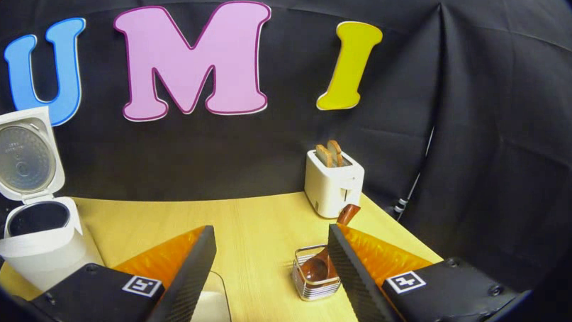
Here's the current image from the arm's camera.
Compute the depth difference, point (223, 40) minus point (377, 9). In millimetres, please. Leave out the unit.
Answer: -62
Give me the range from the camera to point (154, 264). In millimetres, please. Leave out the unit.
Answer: 90
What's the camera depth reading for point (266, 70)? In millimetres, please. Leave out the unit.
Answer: 499
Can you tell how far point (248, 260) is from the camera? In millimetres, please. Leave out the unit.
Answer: 482
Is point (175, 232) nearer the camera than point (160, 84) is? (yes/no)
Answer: No
